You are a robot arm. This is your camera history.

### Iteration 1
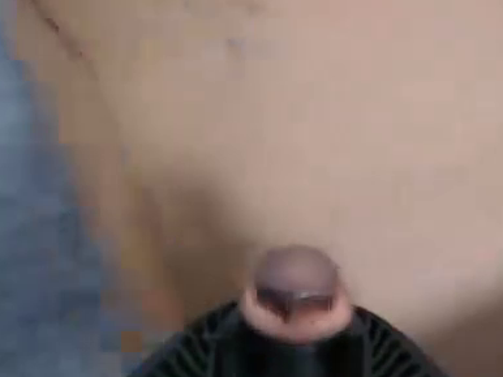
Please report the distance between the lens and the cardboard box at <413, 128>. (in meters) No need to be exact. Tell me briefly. About 0.18 meters from the camera.
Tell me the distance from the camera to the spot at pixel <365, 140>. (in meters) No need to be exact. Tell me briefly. Close to 0.18 meters.
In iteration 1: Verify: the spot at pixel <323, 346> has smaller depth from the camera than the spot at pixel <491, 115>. yes

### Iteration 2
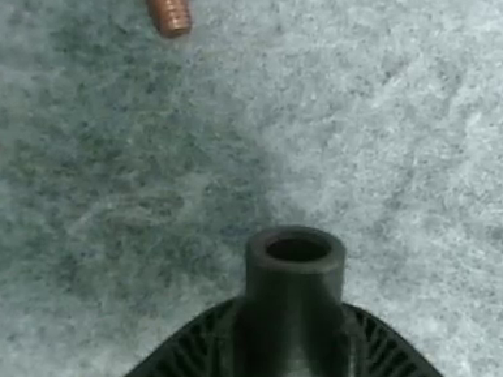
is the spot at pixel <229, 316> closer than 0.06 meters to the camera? no
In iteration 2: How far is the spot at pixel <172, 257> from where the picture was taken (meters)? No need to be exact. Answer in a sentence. It's 0.15 meters away.
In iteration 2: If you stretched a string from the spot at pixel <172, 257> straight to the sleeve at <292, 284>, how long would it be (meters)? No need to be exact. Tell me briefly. Straight line: 0.06 meters.
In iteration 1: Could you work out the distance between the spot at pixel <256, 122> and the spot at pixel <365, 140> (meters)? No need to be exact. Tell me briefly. Around 0.04 meters.
